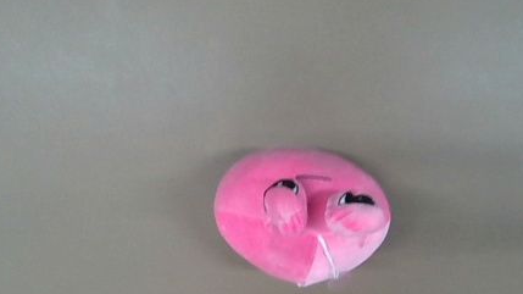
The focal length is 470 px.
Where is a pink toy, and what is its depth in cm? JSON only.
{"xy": [333, 211], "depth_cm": 45.6}
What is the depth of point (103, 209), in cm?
59.3
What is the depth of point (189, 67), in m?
0.562
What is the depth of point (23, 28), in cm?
55.0
